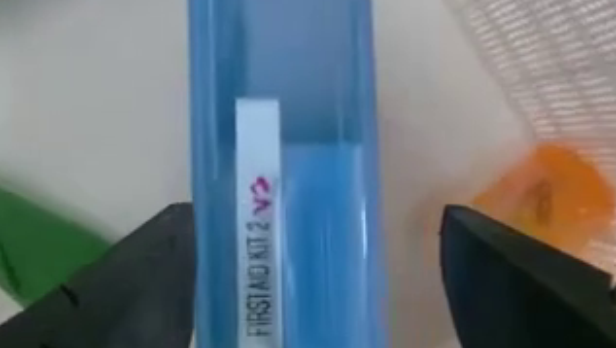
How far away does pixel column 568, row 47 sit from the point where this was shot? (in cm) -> 22.4
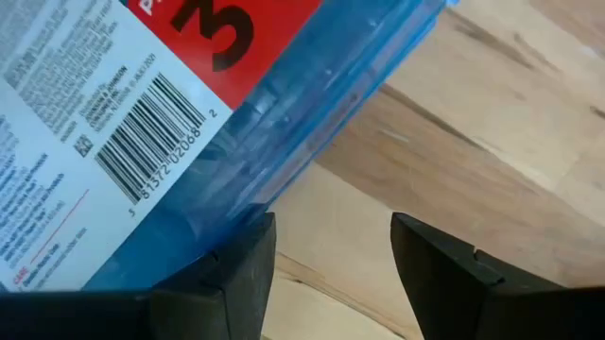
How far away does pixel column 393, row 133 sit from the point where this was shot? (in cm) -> 13.3
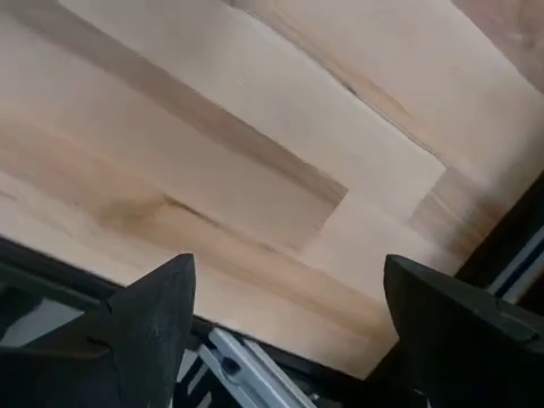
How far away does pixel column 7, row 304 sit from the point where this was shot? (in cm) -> 16.2
